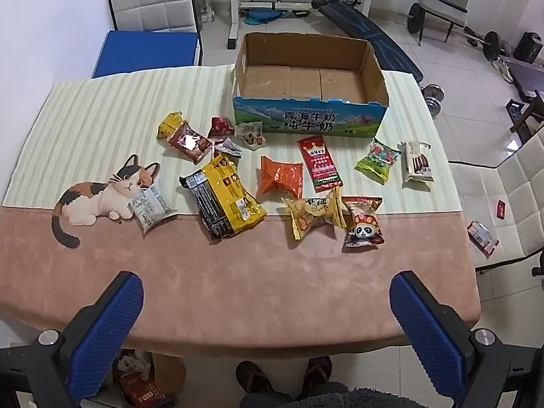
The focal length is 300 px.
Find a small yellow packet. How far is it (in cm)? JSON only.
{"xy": [308, 211], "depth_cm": 54.9}
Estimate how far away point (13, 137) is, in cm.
62.7
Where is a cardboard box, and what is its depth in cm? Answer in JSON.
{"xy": [297, 83], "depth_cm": 74.2}
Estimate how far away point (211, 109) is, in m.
0.714
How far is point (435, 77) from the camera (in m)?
1.832
